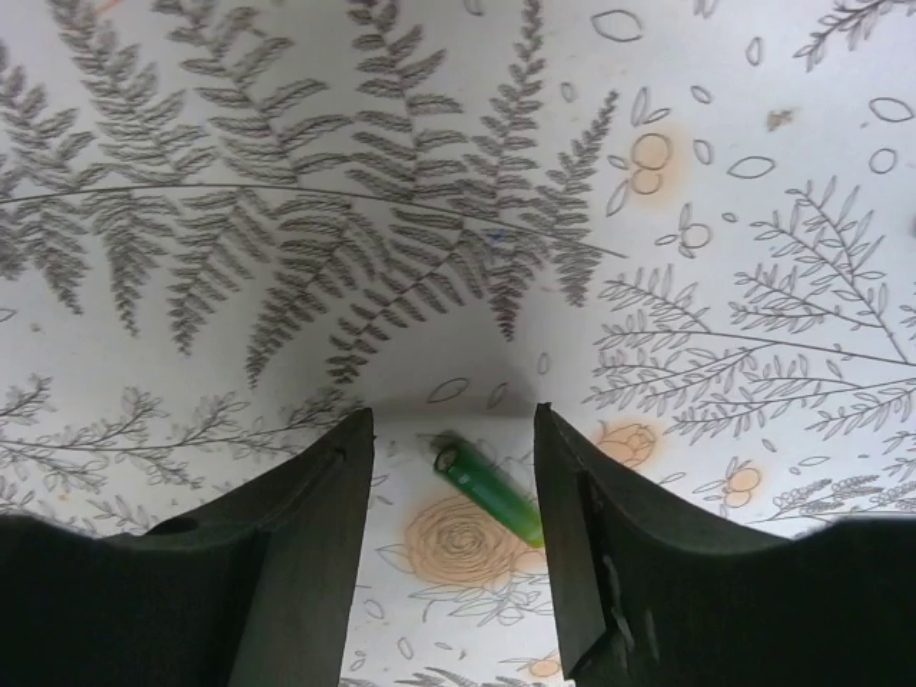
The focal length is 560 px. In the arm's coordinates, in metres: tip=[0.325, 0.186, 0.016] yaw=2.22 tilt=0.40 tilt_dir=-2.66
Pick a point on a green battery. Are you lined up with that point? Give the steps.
Green battery: pixel (463, 465)
Spot straight below the gripper: (452, 411)
Offset right in the image: about 0.003 m
Offset up in the image: about -0.017 m
Image right, in the arm's axes = (cos(yaw), sin(yaw)) = (cos(2.22), sin(2.22)) = (-0.605, 0.797)
Image up, in the arm's axes = (-sin(yaw), cos(yaw)) = (-0.797, -0.605)
Move = offset right * image right + offset up * image up = 0.003 * (-0.605, 0.797) + (-0.017) * (-0.797, -0.605) = (0.012, 0.013) m
Target = tip + move = (0.325, 0.186) + (0.012, 0.013) = (0.337, 0.199) m
Length of the move = sqrt(0.012^2 + 0.013^2) = 0.018 m
Lined up (within 0.02 m)? 0.018 < 0.02, so yes
